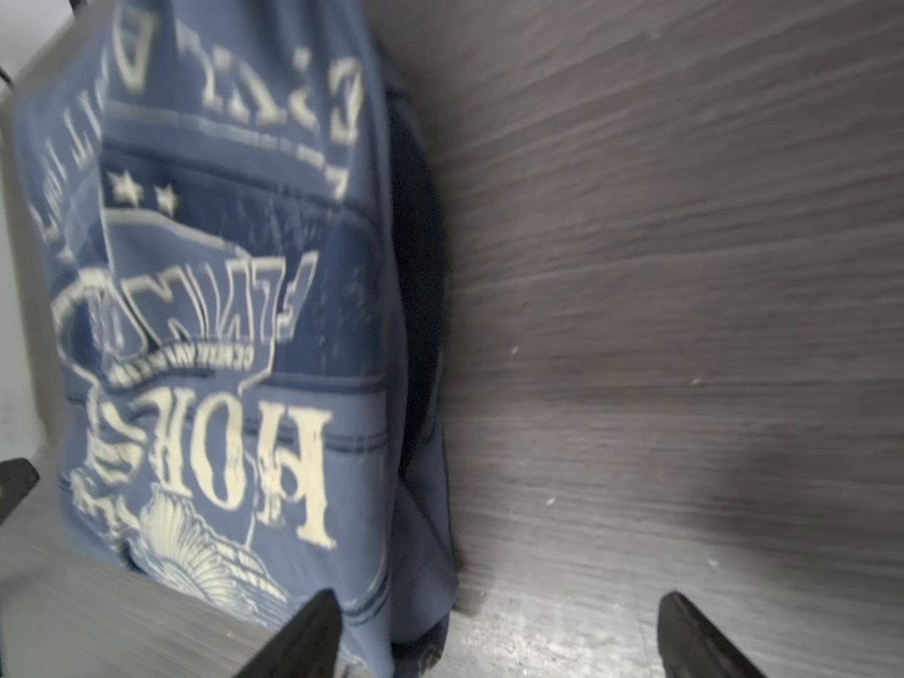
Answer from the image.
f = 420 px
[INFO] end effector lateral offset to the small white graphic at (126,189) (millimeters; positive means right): -130
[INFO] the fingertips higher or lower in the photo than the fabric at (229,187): lower
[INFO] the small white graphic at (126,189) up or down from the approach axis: up
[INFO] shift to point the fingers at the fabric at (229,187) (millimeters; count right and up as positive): (-88, 78)
